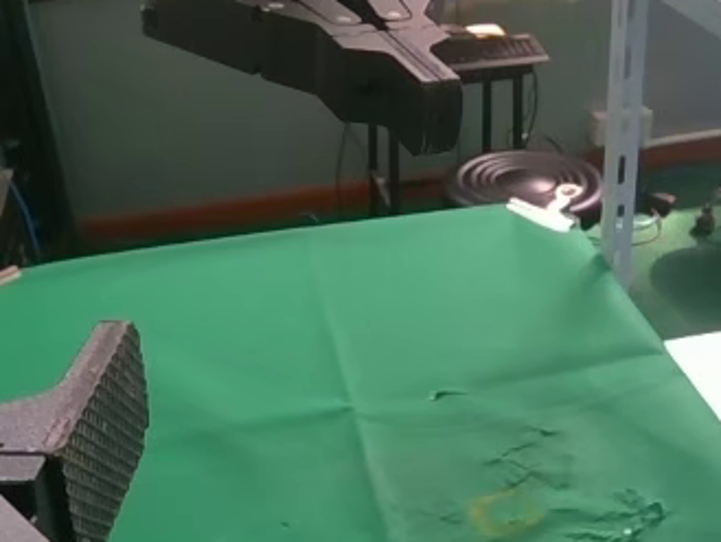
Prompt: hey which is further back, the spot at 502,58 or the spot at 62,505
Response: the spot at 502,58

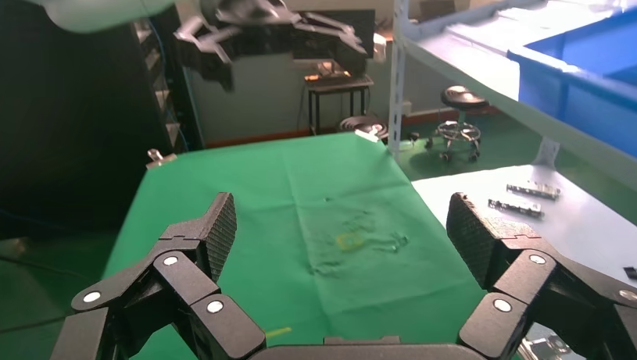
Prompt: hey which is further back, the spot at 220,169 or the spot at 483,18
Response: the spot at 220,169

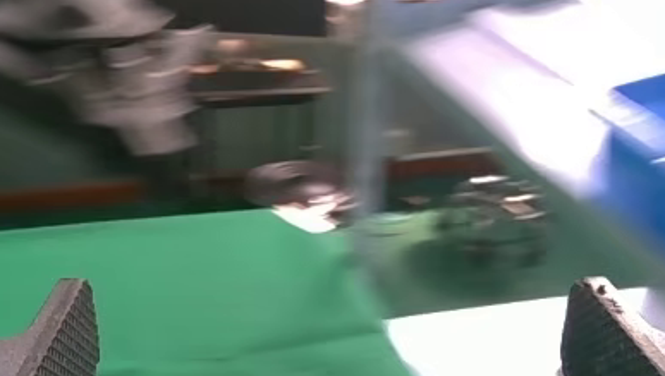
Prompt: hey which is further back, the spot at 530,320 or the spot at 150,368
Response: the spot at 530,320

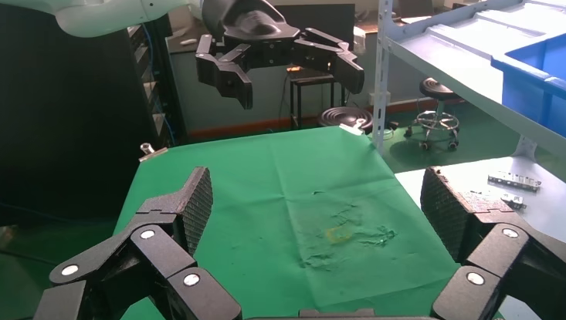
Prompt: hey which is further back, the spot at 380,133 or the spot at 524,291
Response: the spot at 380,133

